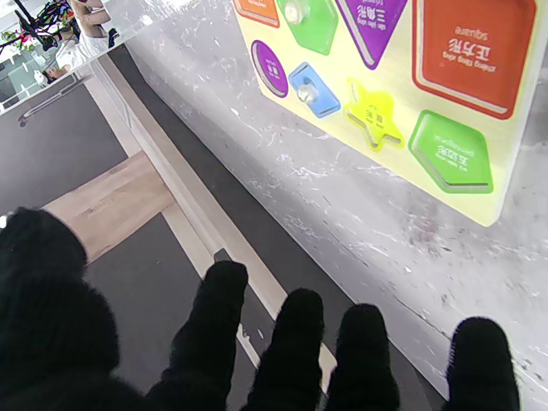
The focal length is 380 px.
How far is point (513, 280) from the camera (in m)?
0.21
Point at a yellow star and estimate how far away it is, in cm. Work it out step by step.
Location: (370, 109)
Edges: (363, 86), (381, 149)
Size in pixels = sqrt((381 - 363)^2 + (149 - 86)^2) = 66 px
Actual size: about 4.1 cm
Distance = focal length * actual size / size in pixels = 380 * 4.1 / 66 = 23.6 cm
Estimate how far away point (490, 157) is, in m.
0.17
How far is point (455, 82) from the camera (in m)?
0.16
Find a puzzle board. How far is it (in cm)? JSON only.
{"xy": [407, 74], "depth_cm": 18.1}
